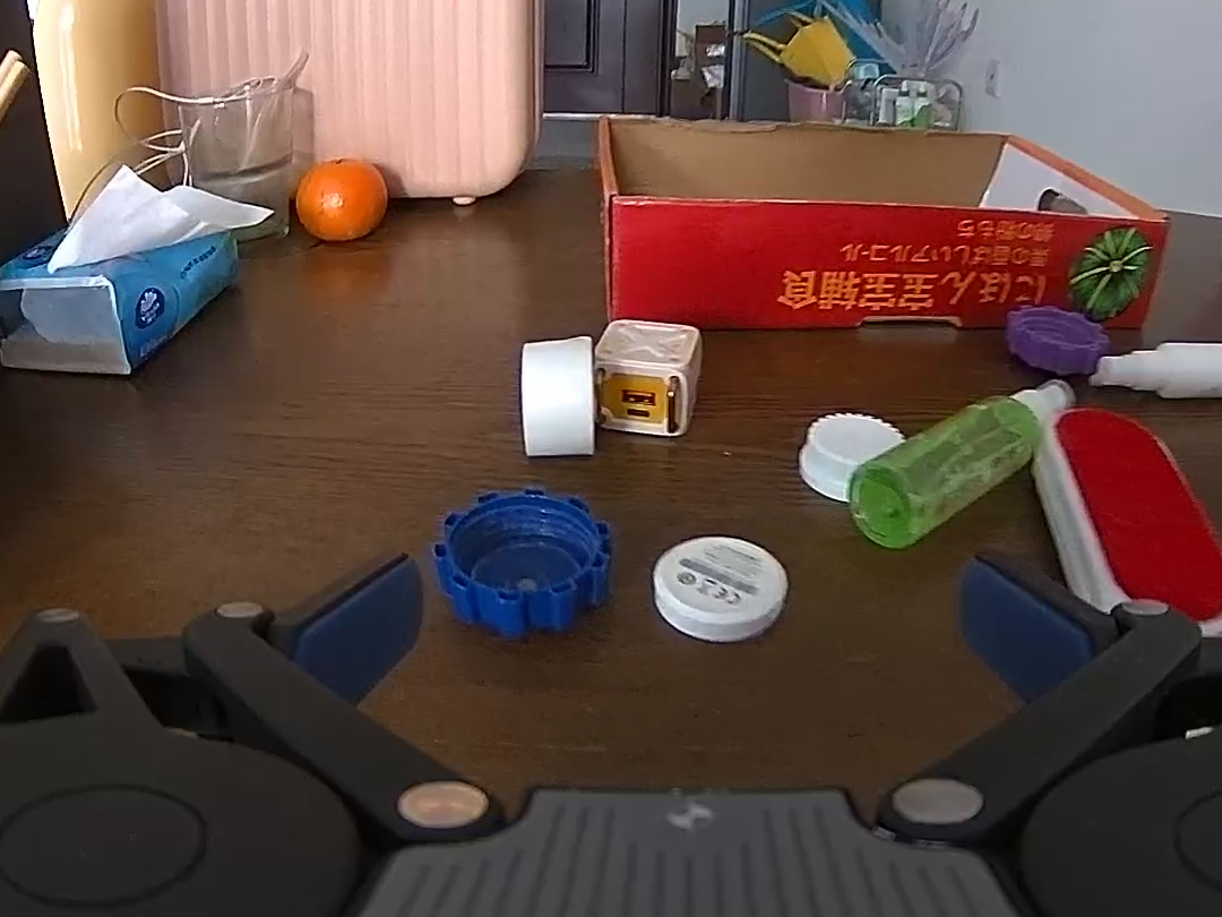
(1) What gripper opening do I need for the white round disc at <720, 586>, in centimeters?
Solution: 4.1
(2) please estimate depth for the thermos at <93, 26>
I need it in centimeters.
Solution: 52.1
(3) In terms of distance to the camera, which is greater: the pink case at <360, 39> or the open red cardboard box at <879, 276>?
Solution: pink case
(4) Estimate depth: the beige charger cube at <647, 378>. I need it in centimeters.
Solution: 33.2
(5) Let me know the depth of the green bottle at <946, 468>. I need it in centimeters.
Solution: 28.4
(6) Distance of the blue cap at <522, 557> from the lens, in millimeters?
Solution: 259
